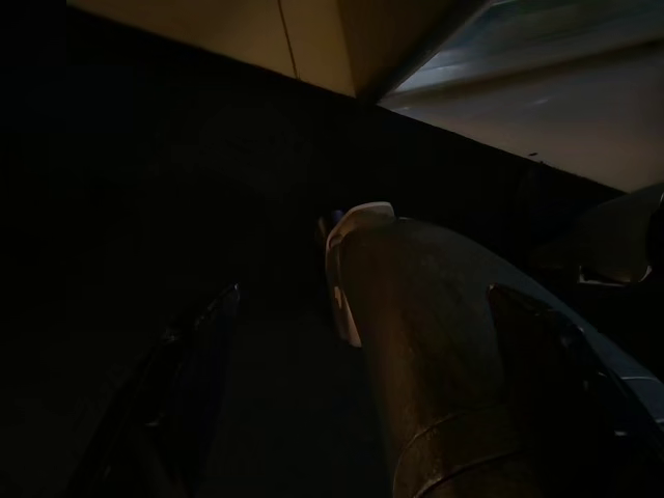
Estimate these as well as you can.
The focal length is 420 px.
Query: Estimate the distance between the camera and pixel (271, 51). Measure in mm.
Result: 603 millimetres
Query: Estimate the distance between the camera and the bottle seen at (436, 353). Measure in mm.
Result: 127 millimetres
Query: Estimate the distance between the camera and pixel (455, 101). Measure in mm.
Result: 626 millimetres
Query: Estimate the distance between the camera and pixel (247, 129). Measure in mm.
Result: 612 millimetres
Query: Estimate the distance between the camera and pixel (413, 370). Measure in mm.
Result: 127 millimetres
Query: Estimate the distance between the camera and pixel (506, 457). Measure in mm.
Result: 97 millimetres
